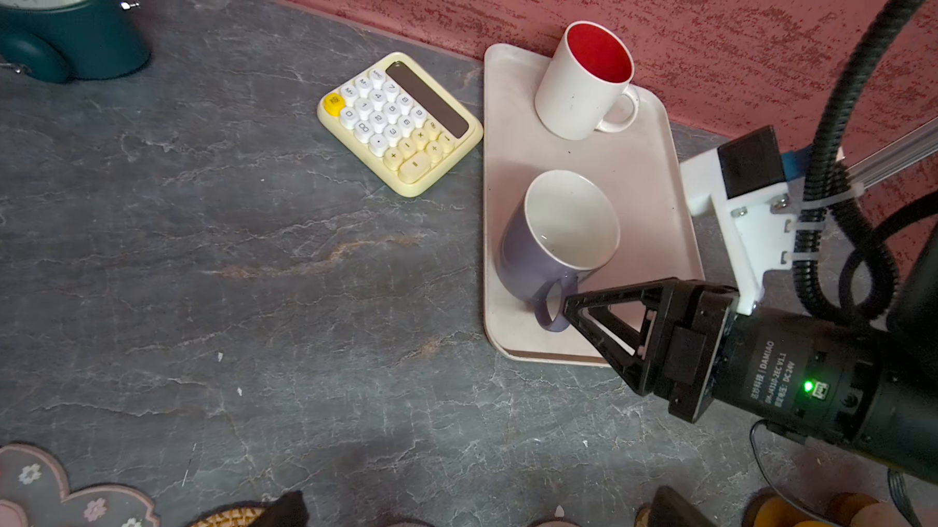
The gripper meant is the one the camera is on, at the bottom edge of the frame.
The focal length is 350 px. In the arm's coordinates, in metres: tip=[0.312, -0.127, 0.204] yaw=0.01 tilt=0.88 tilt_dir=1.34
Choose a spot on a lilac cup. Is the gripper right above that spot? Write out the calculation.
Lilac cup: at (531, 267)
Spot straight below the gripper: (402, 480)
Error right in the picture: about 0.087 m
Error up in the picture: about 0.150 m
Picture right, in the arm's axes = (cos(yaw), sin(yaw)) = (cos(0.01), sin(0.01)) = (1.000, 0.010)
Picture up, in the arm's axes = (-sin(yaw), cos(yaw)) = (-0.010, 1.000)
Move = error right * picture right + error up * picture up = 0.087 * (1.000, 0.010) + 0.150 * (-0.010, 1.000) = (0.085, 0.151) m
Target = tip + move = (0.312, -0.127) + (0.085, 0.151) = (0.397, 0.024) m
Distance to move = sqrt(0.085^2 + 0.151^2) = 0.173 m
Lined up (within 0.02 m)? 0.173 >= 0.02, so no
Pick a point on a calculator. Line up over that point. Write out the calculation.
Calculator: at (389, 113)
Spot straight below the gripper: (402, 480)
Error right in the picture: about -0.039 m
Error up in the picture: about 0.310 m
Picture right, in the arm's axes = (cos(yaw), sin(yaw)) = (cos(0.01), sin(0.01)) = (1.000, 0.010)
Picture up, in the arm's axes = (-sin(yaw), cos(yaw)) = (-0.010, 1.000)
Move = error right * picture right + error up * picture up = -0.039 * (1.000, 0.010) + 0.310 * (-0.010, 1.000) = (-0.042, 0.310) m
Target = tip + move = (0.312, -0.127) + (-0.042, 0.310) = (0.270, 0.183) m
Distance to move = sqrt((-0.042)^2 + 0.310^2) = 0.313 m
Lined up before the move (within 0.02 m)? 0.313 >= 0.02, so no
